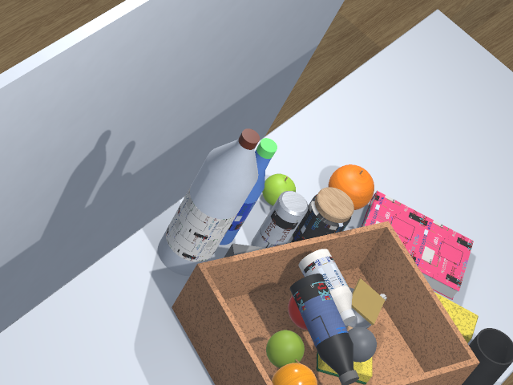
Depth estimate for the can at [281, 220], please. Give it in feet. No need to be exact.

10 feet

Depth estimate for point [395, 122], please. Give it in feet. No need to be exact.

11 feet

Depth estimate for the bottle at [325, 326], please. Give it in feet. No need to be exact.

9 feet

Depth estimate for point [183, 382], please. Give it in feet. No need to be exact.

9 feet

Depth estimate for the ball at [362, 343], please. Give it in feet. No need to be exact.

9 feet

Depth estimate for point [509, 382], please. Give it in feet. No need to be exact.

14 feet

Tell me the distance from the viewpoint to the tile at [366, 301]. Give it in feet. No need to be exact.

10 feet

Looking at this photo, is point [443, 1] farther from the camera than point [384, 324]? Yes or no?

yes

